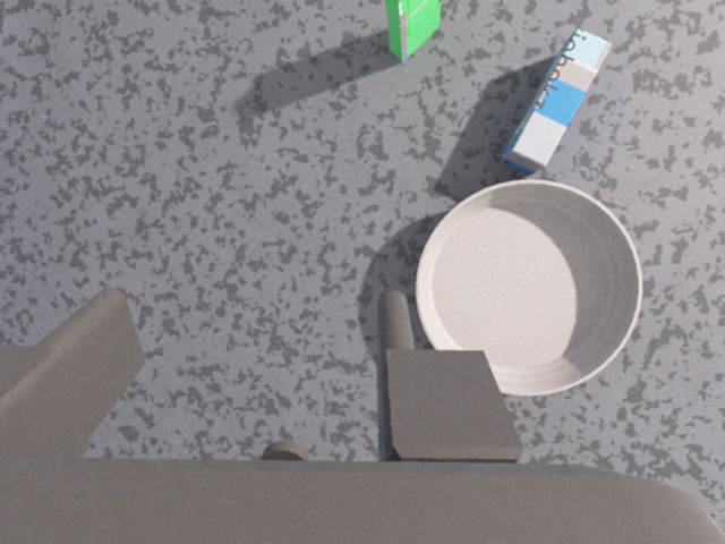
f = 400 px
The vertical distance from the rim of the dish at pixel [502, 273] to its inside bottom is 1.9 centimetres.
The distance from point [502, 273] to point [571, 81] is 11.0 centimetres.
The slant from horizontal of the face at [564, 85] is 0 deg.
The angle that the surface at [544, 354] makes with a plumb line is 90 deg.
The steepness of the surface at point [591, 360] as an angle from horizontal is 70 deg.
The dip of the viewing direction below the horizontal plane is 82 deg.
